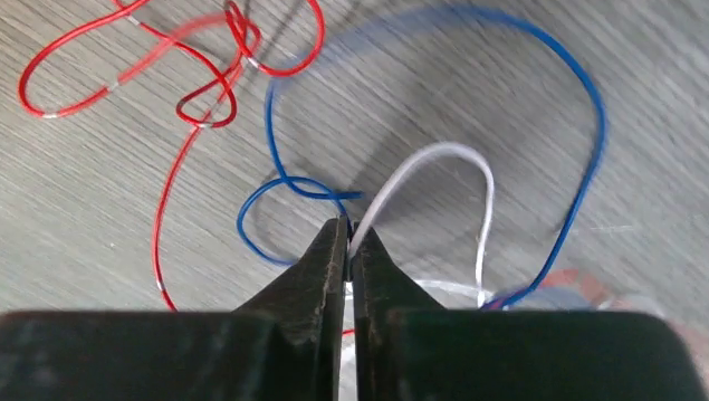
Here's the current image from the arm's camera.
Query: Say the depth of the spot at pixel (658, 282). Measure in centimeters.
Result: 15.0 centimeters.
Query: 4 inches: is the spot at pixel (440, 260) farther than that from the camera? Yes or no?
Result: Yes.
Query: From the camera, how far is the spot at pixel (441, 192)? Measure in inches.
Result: 5.7 inches.
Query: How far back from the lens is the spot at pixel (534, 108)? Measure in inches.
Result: 4.9 inches.
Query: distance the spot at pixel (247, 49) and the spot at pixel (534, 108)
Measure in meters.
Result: 0.078 meters.
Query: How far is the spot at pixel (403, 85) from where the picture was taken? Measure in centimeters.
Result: 12.7 centimeters.
